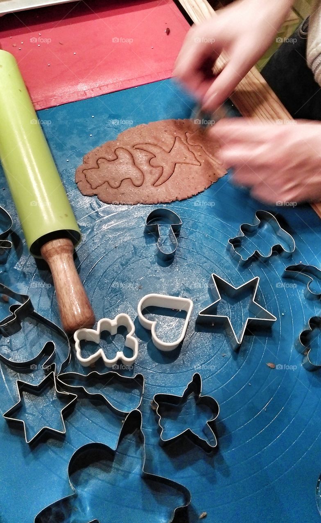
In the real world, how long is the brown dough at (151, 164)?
0.180 m.
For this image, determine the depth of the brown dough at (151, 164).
0.738 m.
